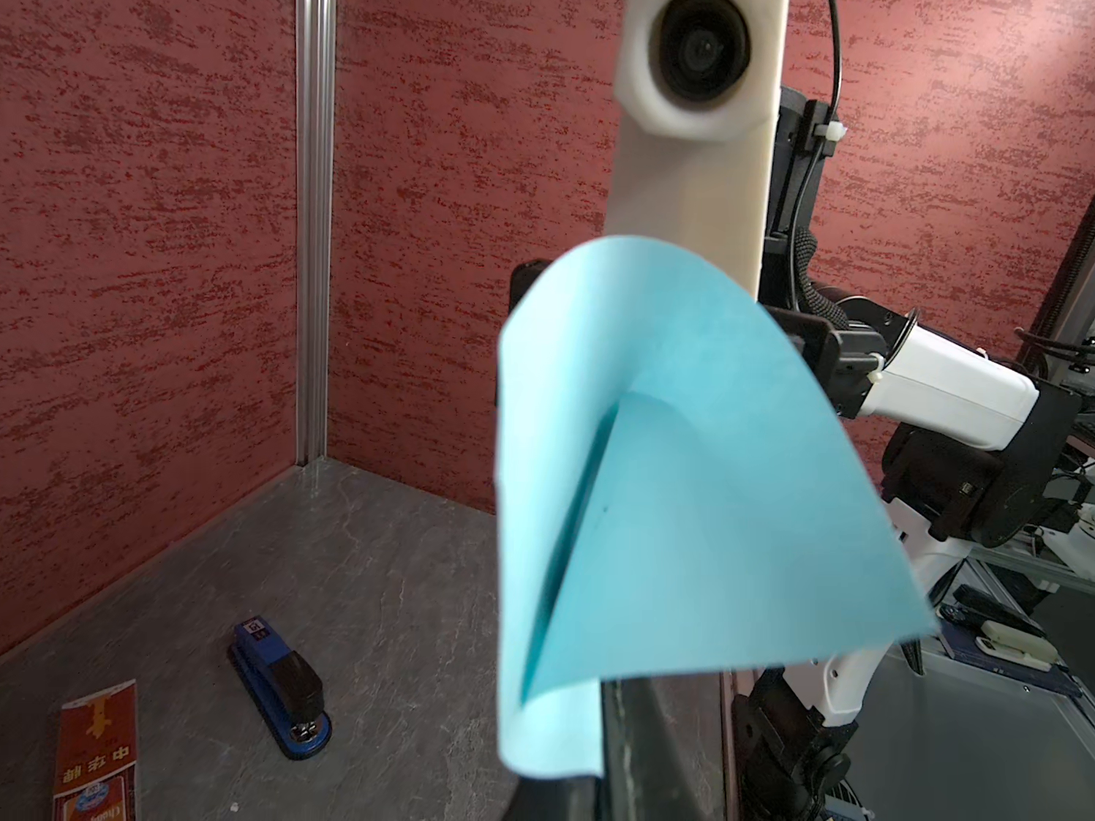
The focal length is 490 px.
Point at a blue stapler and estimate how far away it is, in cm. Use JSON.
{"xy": [282, 682], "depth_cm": 46.6}
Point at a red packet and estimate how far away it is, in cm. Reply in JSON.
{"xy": [97, 745], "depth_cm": 41.9}
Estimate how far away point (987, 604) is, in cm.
81.7
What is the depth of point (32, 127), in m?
0.422
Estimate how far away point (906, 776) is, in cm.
57.4
